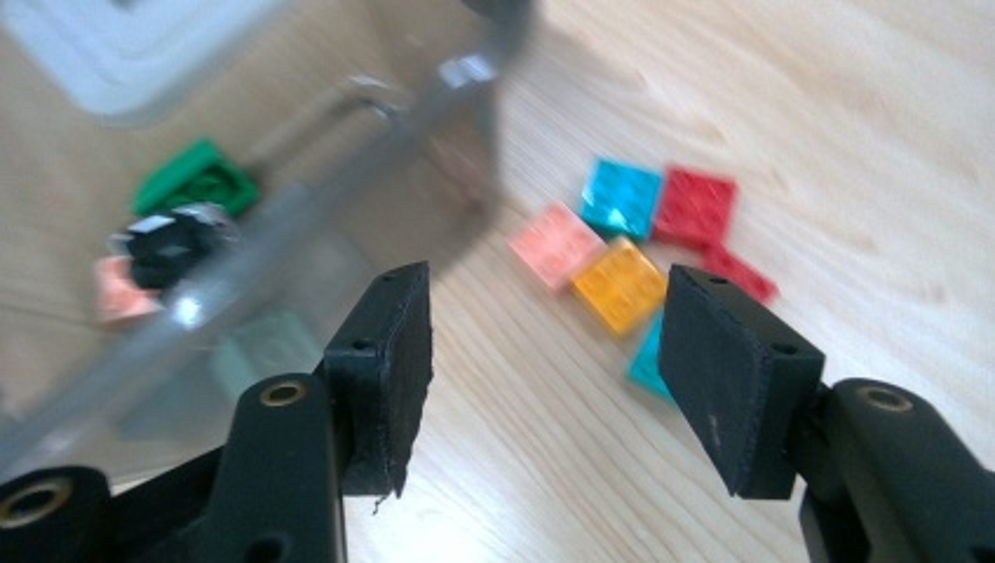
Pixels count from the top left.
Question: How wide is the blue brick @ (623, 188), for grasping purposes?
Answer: 3.1 centimeters, roughly.

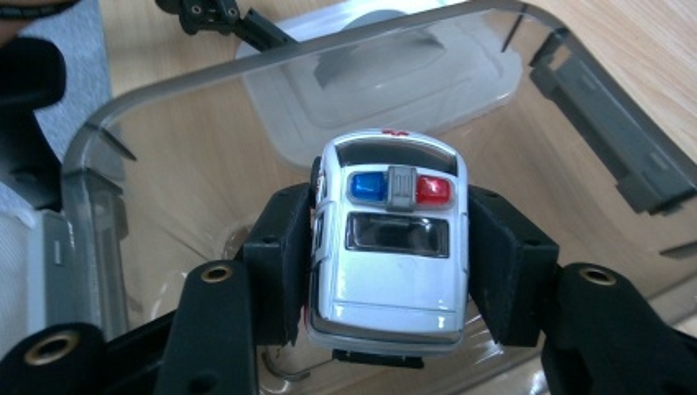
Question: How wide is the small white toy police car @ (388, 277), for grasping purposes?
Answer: 3.7 centimeters, roughly.

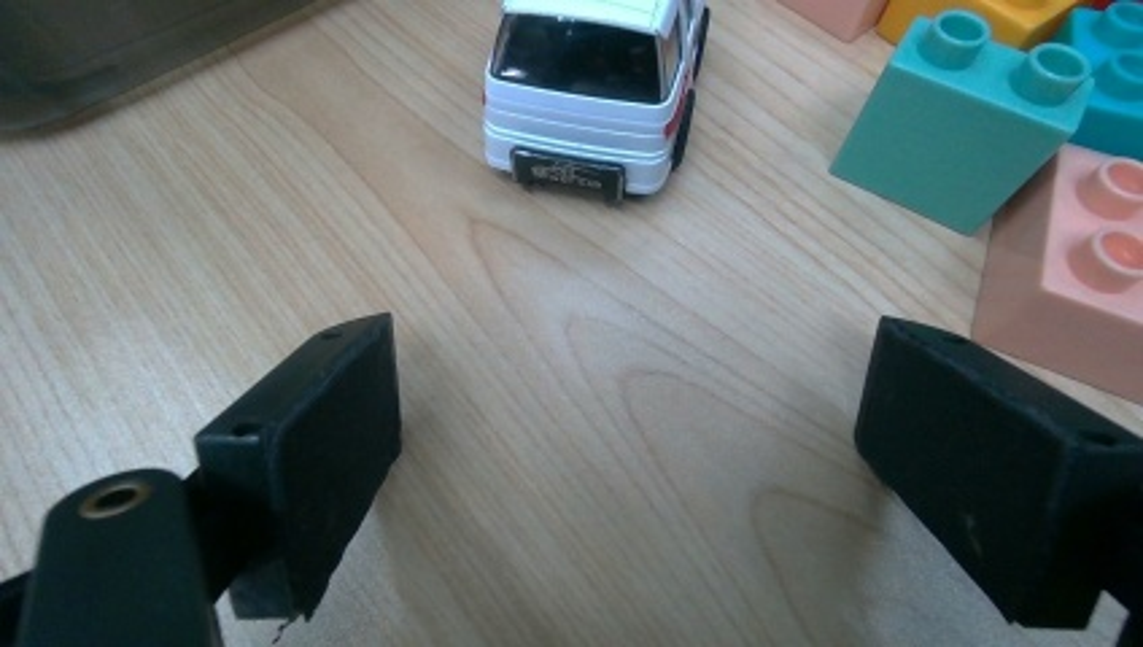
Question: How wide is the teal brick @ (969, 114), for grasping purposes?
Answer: 3.1 centimeters, roughly.

